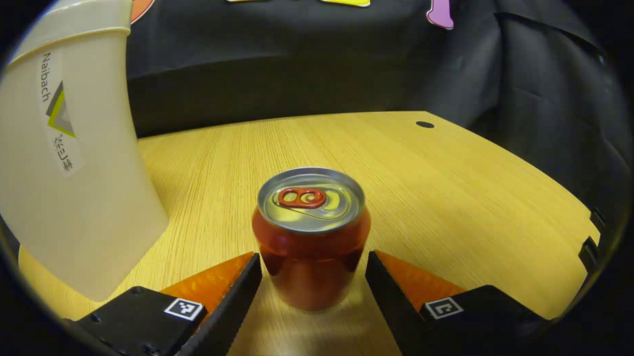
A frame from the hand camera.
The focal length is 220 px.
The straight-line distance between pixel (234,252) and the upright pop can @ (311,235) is 13.2 cm.
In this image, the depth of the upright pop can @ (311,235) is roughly 8.6 cm.
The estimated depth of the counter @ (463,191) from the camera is 26.0 cm.
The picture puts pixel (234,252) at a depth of 18.2 cm.
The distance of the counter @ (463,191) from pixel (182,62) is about 55.8 cm.
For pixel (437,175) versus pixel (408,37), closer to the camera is pixel (437,175).
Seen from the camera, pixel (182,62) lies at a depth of 31.5 cm.
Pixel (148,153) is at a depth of 35.3 cm.
